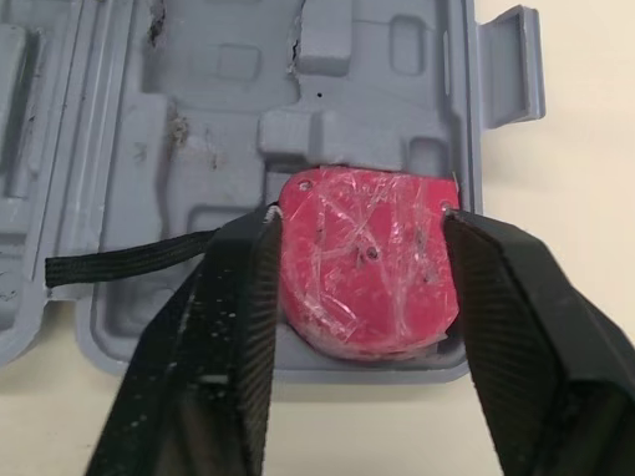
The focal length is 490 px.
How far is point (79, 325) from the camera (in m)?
0.13
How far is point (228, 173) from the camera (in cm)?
16.1
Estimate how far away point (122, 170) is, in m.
0.15
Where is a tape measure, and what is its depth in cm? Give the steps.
Location: (364, 274)
Endpoints: (368, 170), (368, 360)
Size in pixels = 360 − 170 = 190 px
Actual size ≈ 5.7 cm
Distance = focal length × actual size / size in pixels = 490 × 5.7 / 190 = 14.7 cm
